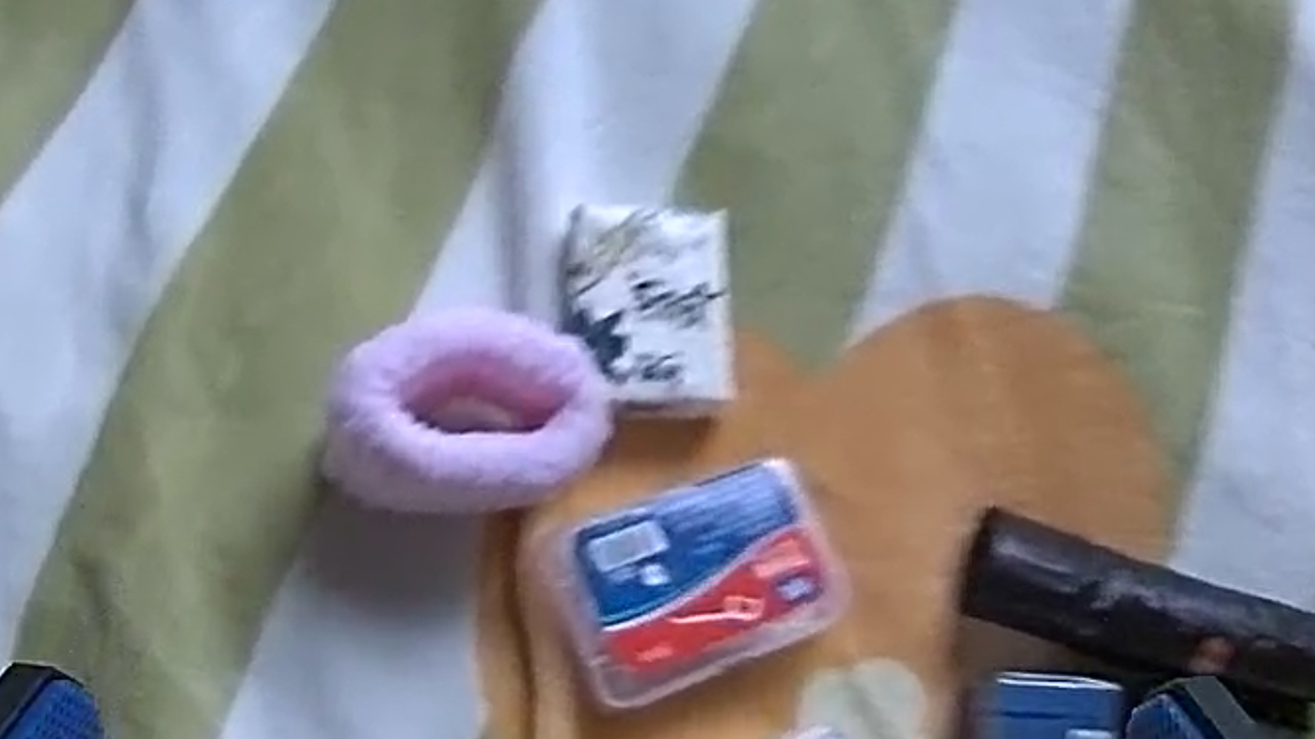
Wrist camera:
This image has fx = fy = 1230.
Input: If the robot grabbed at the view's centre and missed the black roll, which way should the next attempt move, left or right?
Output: right
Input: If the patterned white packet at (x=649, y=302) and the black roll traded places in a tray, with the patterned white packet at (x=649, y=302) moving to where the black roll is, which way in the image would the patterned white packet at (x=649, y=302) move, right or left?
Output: right
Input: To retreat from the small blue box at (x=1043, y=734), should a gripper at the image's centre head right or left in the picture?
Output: left
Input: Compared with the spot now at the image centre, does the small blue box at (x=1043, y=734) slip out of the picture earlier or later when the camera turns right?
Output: later
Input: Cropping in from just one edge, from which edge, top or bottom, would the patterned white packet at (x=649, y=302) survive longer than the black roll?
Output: bottom
